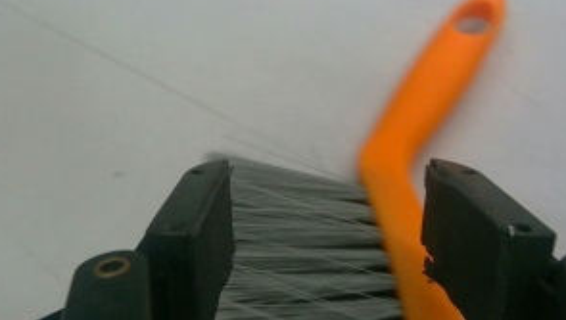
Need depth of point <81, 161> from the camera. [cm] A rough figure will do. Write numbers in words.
nineteen centimetres
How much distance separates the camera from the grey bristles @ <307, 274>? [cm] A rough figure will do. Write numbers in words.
fourteen centimetres
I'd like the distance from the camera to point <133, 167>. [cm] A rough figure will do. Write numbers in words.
eighteen centimetres
